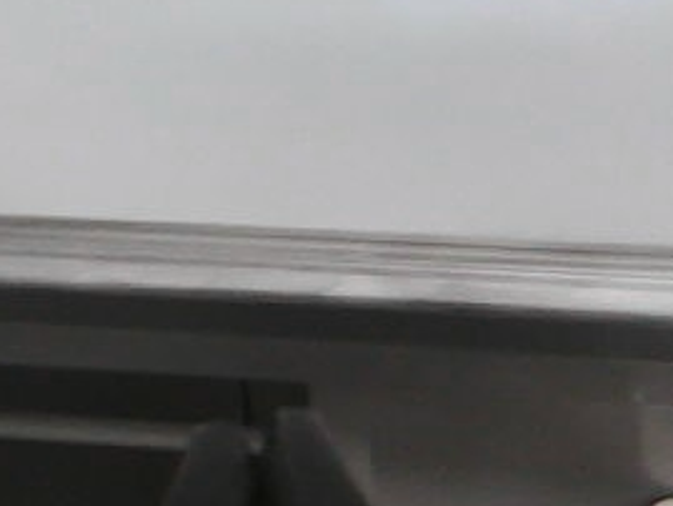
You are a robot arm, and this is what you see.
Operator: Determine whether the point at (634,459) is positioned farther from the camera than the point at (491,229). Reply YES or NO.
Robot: YES
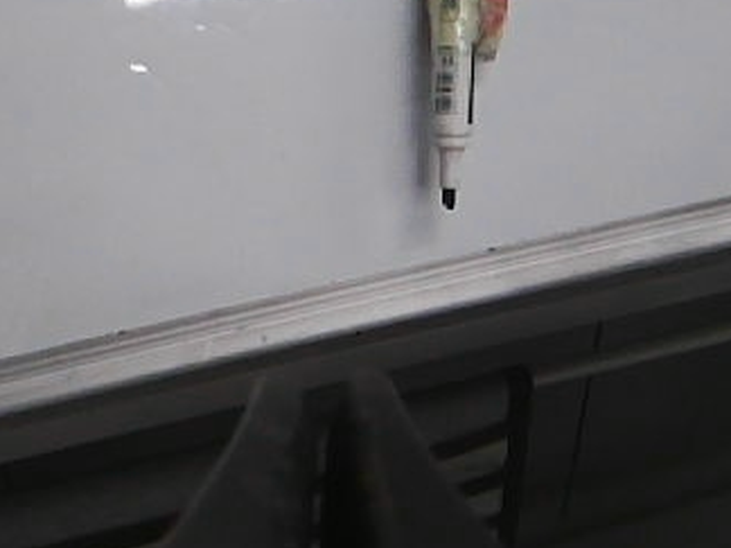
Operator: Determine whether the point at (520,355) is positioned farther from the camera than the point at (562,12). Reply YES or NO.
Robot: YES
